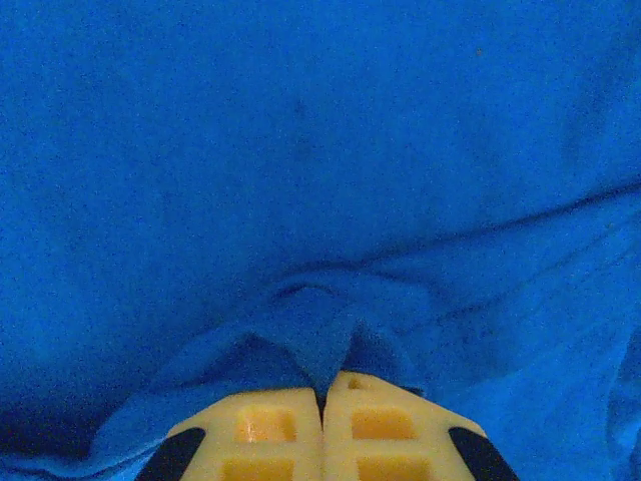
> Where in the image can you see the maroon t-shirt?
Maroon t-shirt not found.
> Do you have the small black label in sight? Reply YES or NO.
NO.
> Depth estimate for the t-shirt at <300, 150>, please. [millimeters] Leave out the unit.
98
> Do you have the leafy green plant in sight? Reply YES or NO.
NO.
